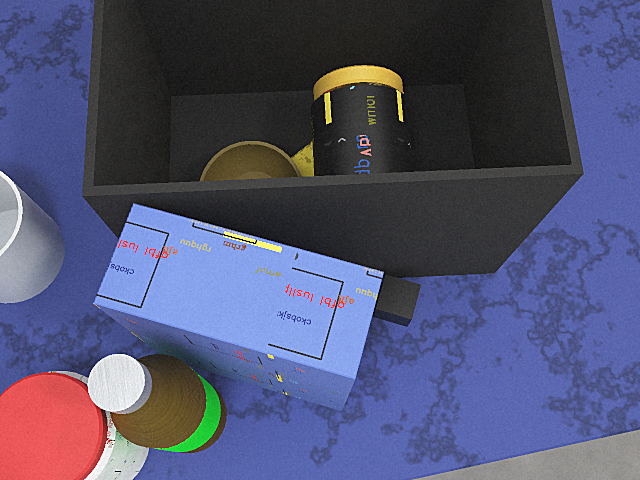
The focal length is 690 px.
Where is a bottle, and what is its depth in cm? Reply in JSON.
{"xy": [158, 402], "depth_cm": 40.2}
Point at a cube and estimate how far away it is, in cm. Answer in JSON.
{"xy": [397, 300], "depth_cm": 58.5}
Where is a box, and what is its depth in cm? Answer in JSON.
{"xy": [241, 304], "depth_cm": 39.8}
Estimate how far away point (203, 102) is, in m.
0.676
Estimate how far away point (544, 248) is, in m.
0.633
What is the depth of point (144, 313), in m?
0.396
